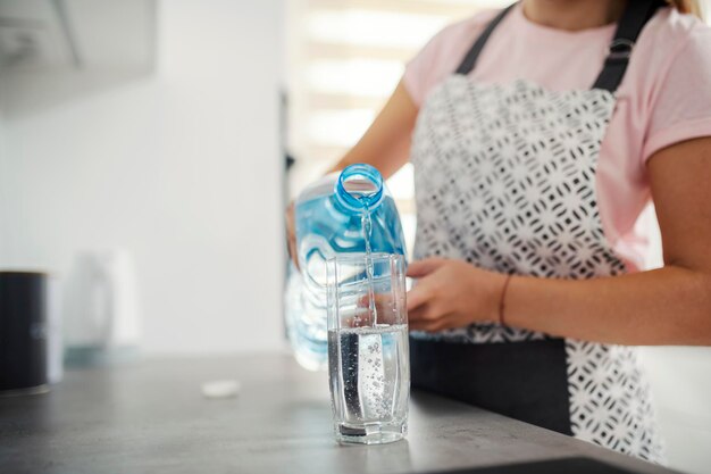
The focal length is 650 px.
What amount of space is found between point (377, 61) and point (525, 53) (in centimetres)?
138

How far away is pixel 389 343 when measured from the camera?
611 mm

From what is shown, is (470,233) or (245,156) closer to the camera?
(470,233)

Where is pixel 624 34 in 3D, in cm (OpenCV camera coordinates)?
(37, -28, 90)

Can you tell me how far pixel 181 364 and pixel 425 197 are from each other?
897 mm

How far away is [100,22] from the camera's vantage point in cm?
154

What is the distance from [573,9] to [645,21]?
0.12 meters

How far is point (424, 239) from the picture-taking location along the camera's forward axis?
1004 millimetres

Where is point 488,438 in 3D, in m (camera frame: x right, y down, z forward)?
(0.12, 0.19, 0.60)

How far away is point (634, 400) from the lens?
87 cm

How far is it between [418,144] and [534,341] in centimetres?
36

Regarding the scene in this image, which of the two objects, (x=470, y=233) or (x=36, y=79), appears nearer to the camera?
(x=470, y=233)

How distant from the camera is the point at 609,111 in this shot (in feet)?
2.80

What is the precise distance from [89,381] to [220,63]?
1.14m

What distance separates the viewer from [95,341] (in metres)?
1.71

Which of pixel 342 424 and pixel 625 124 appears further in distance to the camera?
pixel 625 124

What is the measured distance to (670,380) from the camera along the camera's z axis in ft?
3.42

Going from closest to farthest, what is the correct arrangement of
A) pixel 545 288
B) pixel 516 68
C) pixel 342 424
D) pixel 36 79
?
1. pixel 342 424
2. pixel 545 288
3. pixel 516 68
4. pixel 36 79

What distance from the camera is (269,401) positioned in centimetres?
92

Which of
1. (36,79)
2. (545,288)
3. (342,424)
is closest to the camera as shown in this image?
(342,424)

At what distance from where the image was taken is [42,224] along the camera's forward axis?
1.88 m

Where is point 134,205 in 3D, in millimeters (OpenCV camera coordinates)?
(-665, -96, 1951)

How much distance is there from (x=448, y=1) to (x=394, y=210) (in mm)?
1753
